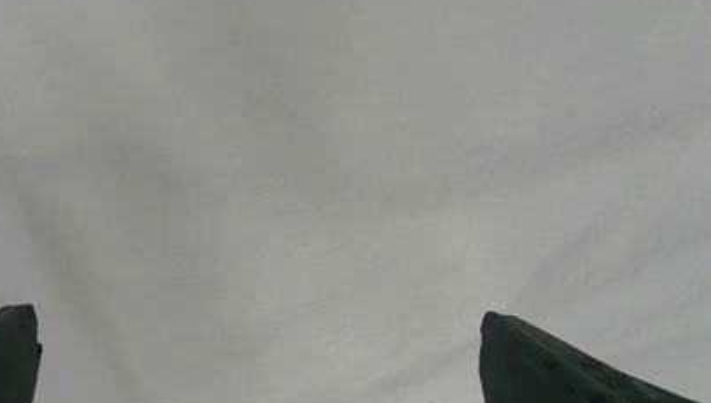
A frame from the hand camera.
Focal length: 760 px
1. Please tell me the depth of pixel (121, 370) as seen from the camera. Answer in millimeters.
around 305 mm
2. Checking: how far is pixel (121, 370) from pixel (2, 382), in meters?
around 0.190 m
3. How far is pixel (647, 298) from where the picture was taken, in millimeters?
around 296 mm
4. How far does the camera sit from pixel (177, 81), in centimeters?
around 29.0 cm
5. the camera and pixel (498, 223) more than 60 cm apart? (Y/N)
N
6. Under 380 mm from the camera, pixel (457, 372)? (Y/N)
Y
